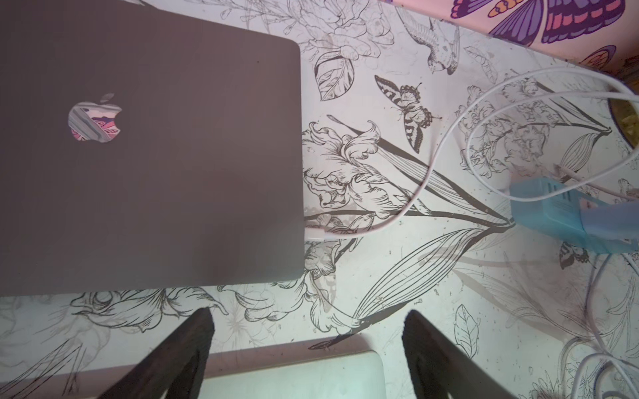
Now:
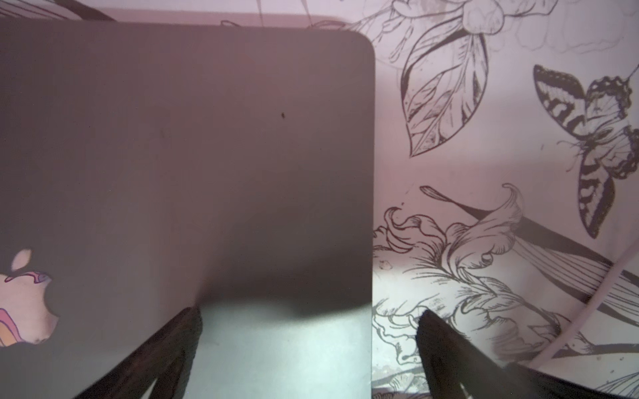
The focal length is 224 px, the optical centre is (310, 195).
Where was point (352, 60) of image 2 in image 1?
[290, 50]
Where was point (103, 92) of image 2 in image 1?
[170, 39]
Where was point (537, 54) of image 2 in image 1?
[375, 71]
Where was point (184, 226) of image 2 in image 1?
[201, 101]
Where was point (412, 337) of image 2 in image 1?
[328, 192]
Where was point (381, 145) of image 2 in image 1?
[306, 93]
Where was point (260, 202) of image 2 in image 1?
[243, 98]
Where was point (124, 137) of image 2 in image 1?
[177, 58]
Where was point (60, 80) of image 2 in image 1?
[150, 31]
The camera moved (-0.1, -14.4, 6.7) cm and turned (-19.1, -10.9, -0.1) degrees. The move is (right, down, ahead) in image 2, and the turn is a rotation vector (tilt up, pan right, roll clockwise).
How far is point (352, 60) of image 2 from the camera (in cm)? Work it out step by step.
Match in image 1: (290, 50)
Lens distortion: small, but non-square pixels can throw off triangulation
Depth ≈ 9.8 cm
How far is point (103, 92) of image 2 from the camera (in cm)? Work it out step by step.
Match in image 1: (170, 39)
Lens distortion: small, but non-square pixels can throw off triangulation
Depth ≈ 9.0 cm
